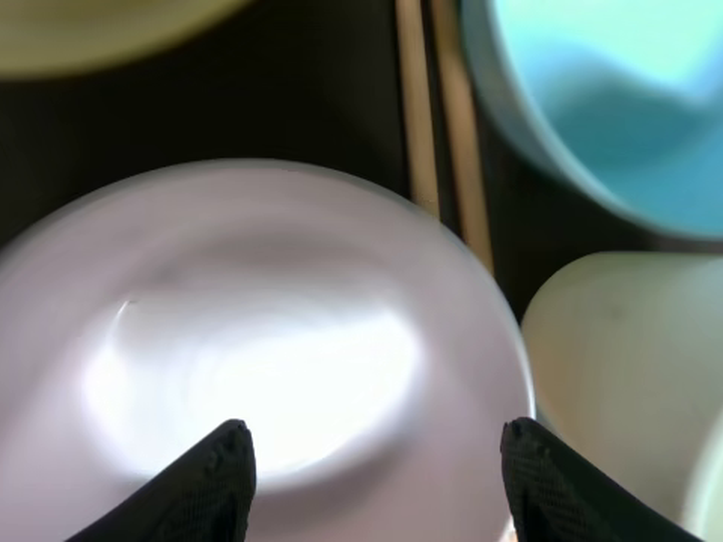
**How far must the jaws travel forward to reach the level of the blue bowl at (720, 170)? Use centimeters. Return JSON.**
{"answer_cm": 6.2}

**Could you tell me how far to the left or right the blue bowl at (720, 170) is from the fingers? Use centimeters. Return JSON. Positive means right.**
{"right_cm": 9.6}

